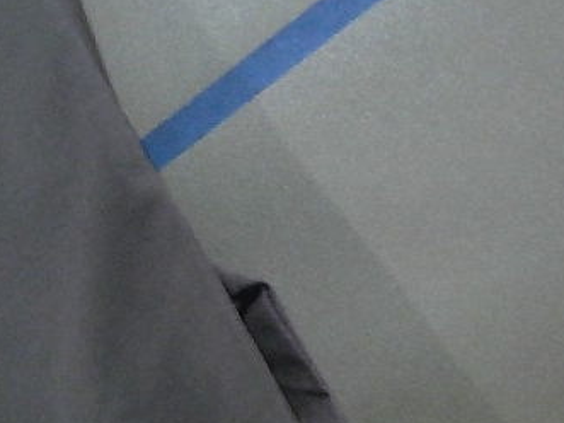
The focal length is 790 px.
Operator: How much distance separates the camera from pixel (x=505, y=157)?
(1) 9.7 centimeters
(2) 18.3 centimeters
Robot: 2
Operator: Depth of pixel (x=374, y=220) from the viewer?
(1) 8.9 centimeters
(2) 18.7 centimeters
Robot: 2
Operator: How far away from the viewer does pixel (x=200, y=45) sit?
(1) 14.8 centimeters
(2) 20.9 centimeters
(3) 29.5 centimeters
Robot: 2
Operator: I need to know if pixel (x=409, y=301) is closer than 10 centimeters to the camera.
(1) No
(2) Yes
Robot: 1
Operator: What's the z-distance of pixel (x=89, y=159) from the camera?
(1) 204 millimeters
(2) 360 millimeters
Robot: 1
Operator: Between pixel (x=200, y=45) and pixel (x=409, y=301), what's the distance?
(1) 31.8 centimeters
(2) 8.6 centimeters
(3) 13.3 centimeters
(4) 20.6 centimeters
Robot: 2
